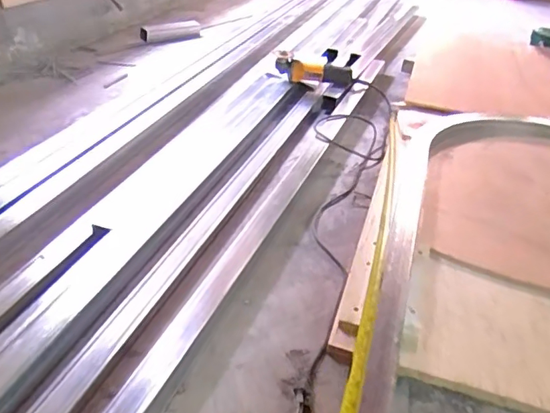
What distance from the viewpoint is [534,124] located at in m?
1.410

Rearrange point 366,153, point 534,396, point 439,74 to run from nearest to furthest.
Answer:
point 534,396, point 366,153, point 439,74

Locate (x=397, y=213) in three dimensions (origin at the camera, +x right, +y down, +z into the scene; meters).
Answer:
(0.248, 0.014, 1.028)

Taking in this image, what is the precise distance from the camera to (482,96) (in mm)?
1581

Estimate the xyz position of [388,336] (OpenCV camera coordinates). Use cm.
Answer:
(17.0, 19.4, 75.8)

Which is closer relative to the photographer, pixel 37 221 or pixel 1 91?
pixel 37 221

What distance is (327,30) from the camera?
198.3 centimetres

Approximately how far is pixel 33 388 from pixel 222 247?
40.5 cm

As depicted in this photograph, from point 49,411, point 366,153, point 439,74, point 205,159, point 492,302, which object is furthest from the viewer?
point 439,74

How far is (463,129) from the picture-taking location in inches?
54.35

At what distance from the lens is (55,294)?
2.618 ft

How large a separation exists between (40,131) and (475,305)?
1140 millimetres

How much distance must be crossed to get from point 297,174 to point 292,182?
40 mm

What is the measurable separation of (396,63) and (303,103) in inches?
24.59

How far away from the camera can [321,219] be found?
1.110m

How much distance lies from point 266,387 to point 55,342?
1.039 ft

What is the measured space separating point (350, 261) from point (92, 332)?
48.2cm

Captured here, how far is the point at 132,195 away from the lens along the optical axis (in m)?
1.040

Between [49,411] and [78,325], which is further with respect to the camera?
[78,325]

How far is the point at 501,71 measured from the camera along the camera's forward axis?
63.08 inches

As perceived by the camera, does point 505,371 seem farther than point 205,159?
No

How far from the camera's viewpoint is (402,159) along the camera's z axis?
1.252 m

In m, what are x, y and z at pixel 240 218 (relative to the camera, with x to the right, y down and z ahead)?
(-0.071, 0.026, 1.048)
